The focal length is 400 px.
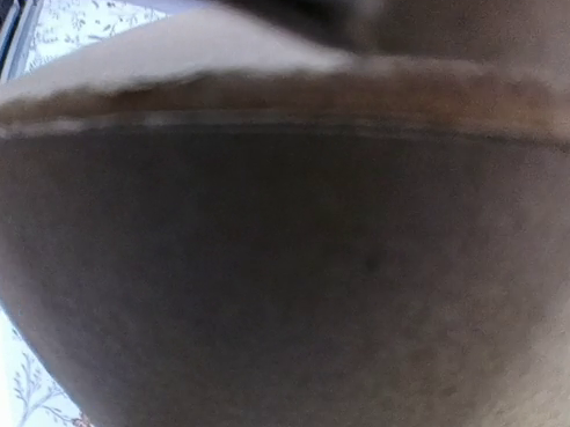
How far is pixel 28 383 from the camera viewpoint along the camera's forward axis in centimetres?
23.4

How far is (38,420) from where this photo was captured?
0.223 m

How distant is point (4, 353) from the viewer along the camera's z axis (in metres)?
0.235

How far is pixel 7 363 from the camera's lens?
0.232 metres

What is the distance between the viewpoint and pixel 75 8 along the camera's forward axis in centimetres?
49.6

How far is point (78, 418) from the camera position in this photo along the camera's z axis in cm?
24.2

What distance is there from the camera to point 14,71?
375 millimetres

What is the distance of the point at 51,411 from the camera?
0.233m
